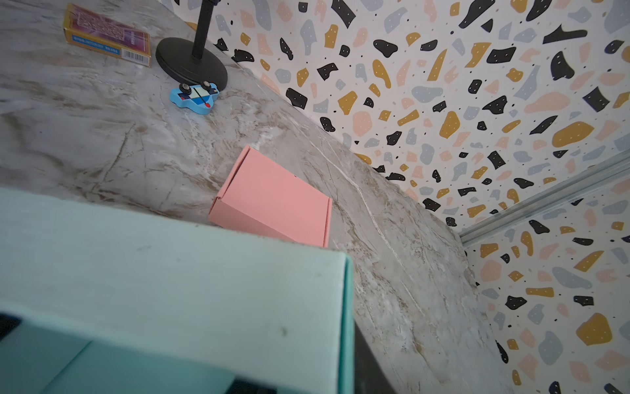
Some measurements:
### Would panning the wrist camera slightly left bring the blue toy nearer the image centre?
yes

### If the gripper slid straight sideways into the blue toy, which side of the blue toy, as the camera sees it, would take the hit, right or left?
right

